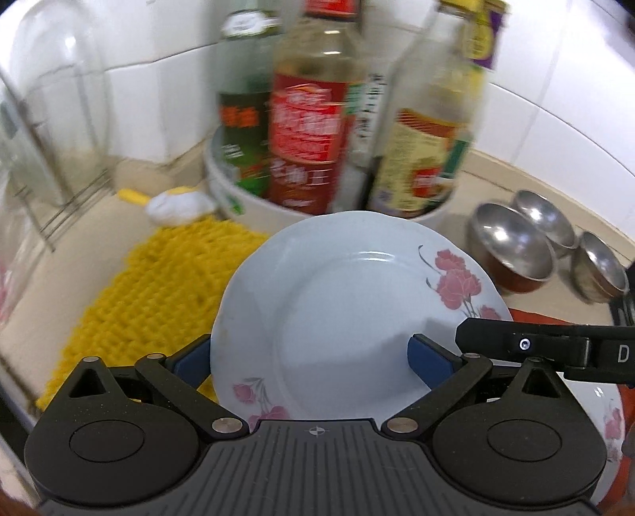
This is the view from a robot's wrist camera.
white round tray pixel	246,198
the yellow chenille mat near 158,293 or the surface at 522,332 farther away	The yellow chenille mat near 158,293.
